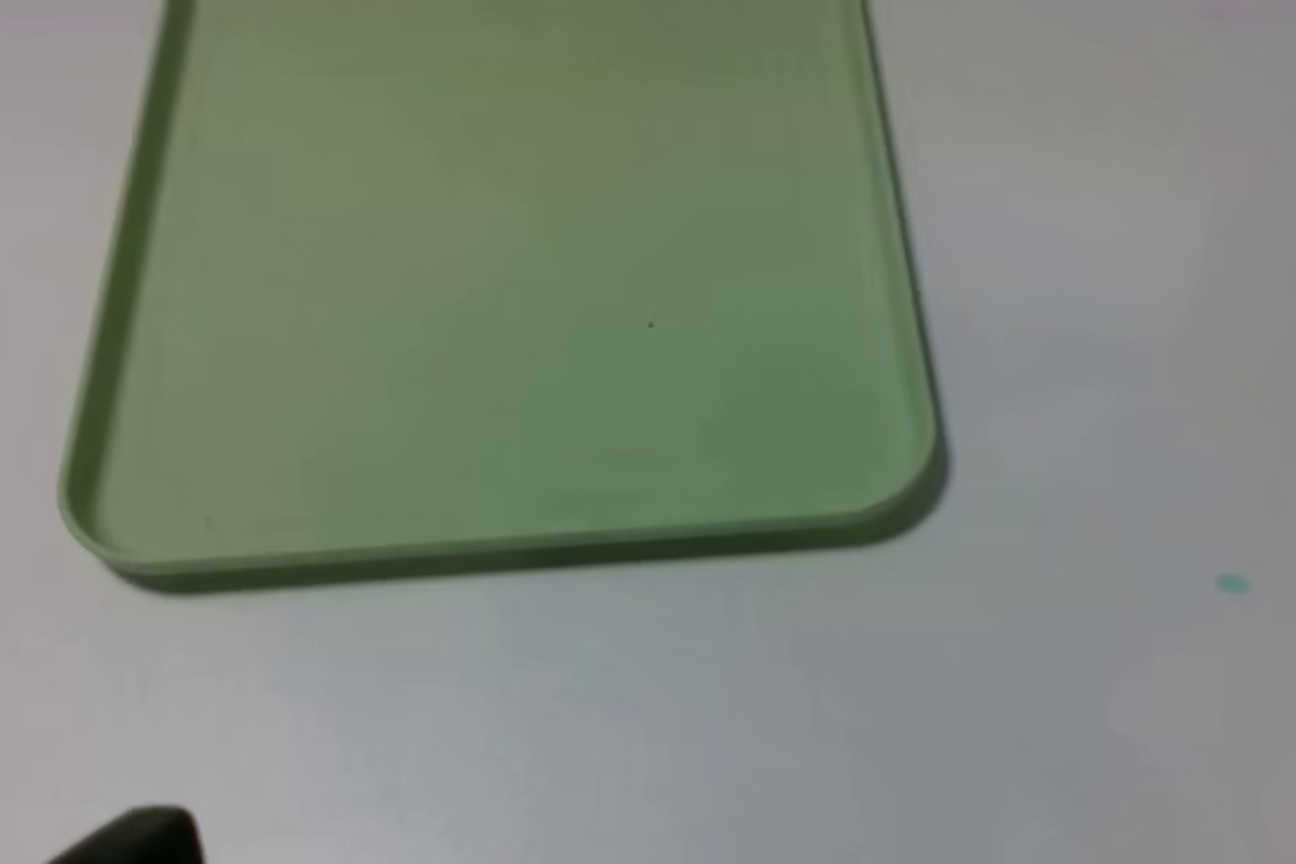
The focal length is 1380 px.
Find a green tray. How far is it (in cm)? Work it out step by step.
Position in the image: (489, 283)
Edge pixels: (105, 291), (912, 291)
Size in pixels = 912 - 105 = 807 px
Physical size ≈ 27.4 cm
Depth = focal length × physical size / size in pixels = 1380 × 27.4 / 807 = 46.9 cm
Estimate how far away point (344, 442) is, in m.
0.444
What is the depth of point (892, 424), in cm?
44.0
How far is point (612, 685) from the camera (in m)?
0.399
